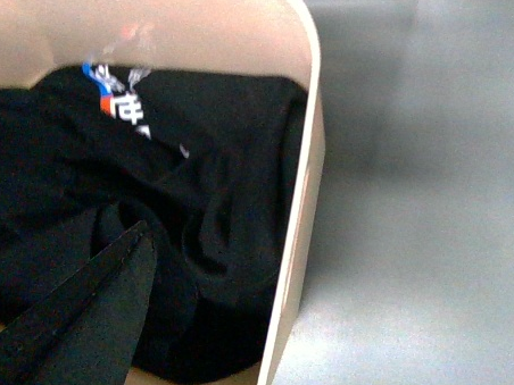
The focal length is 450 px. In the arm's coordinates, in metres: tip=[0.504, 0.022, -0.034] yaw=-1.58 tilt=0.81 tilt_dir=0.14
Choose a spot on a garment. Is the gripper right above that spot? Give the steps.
Garment: pixel (41, 176)
Spot straight below the gripper: (353, 250)
Error right in the picture ≈ -0.260 m
Error up in the picture ≈ 0.057 m
Picture right, in the arm's axes = (cos(yaw), sin(yaw)) = (cos(-1.58), sin(-1.58)) = (-0.009, -1.000)
Picture up, in the arm's axes = (-sin(yaw), cos(yaw)) = (1.000, -0.009)
Move = error right × picture right + error up × picture up = -0.260 × (-0.009, -1.000) + 0.057 × (1.000, -0.009) = (0.059, 0.259) m
Goal = tip + move = (0.504, 0.022) + (0.059, 0.259) = (0.563, 0.281) m
Length of the move = √(0.059² + 0.259²) = 0.266 m
Lined up (within 0.02 m)? 0.266 ≥ 0.02, so no
